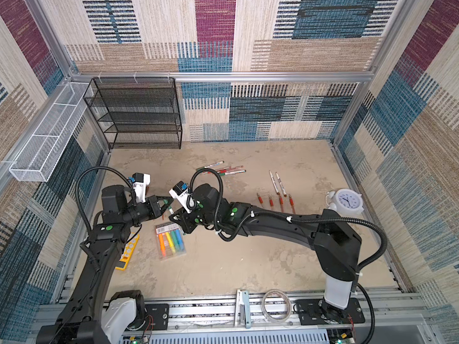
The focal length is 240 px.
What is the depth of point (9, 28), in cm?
67.7
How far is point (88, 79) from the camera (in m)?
0.93
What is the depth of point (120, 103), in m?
1.07
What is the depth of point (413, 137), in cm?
78.0
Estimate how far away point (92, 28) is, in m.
0.82
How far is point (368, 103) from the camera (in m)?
1.01
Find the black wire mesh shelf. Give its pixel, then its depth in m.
(131, 113), 1.113 m
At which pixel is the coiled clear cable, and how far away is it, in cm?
(279, 291), 77.9 cm
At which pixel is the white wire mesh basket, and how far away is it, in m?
(37, 160), 0.719 m
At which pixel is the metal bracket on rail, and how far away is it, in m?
(242, 314), 0.734 m
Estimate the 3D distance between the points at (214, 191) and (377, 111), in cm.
77.7
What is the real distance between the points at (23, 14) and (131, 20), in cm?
31.5
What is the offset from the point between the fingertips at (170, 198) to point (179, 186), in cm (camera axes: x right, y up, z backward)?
4.4, 4.9, 9.0
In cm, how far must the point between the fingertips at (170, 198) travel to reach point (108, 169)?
21.5
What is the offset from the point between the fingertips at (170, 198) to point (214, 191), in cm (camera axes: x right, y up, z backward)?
14.5, 4.2, 16.2
